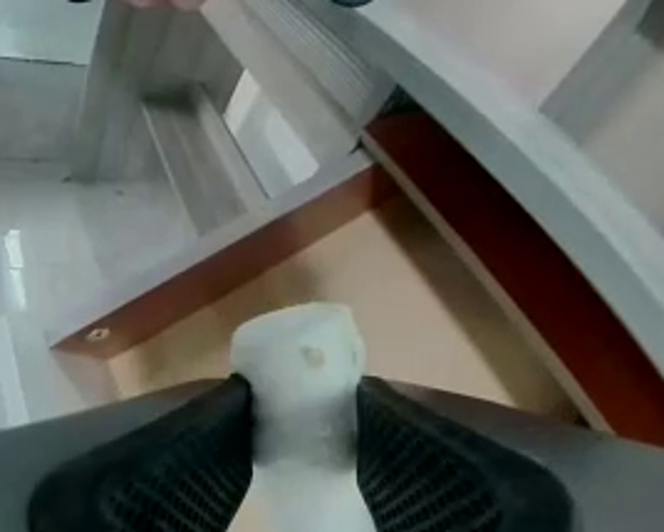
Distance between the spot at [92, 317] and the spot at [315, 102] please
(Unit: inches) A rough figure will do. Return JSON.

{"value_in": 7}

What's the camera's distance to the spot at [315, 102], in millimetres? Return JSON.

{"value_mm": 202}

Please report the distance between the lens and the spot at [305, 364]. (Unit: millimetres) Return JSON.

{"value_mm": 102}

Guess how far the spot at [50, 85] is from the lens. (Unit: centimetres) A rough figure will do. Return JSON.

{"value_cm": 59}

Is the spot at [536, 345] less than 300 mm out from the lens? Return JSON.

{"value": true}

